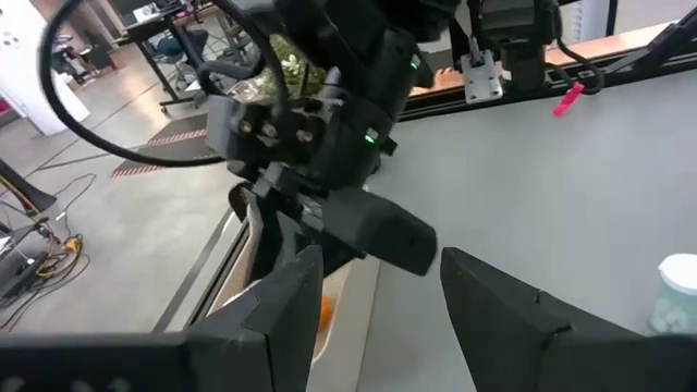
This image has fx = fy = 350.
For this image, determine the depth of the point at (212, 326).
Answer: 0.2 feet.
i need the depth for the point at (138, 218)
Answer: 7.9 feet.
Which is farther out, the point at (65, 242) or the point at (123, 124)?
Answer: The point at (123, 124).
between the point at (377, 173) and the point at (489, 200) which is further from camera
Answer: The point at (377, 173).
